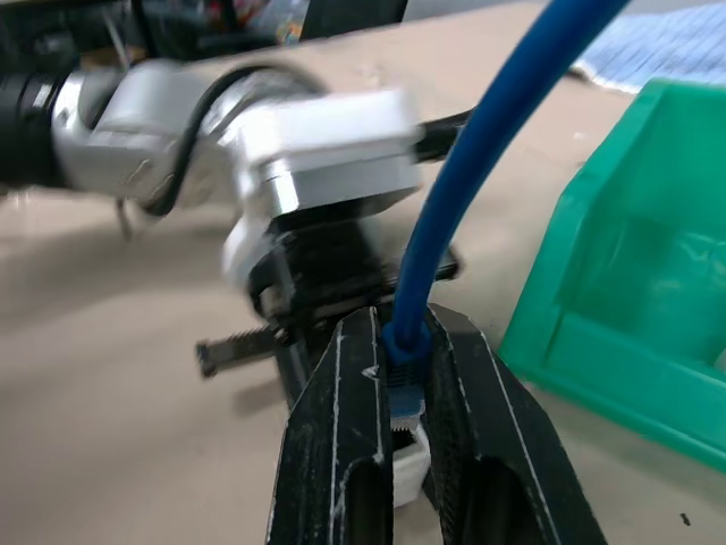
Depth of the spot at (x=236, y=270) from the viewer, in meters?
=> 0.155 m
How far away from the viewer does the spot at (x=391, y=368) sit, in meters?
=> 0.082 m
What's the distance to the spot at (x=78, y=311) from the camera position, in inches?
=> 8.8 in
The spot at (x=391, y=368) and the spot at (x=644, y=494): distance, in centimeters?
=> 11.7 cm
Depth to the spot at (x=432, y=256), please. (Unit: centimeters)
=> 6.6 cm
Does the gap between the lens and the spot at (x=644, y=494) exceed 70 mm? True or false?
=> true
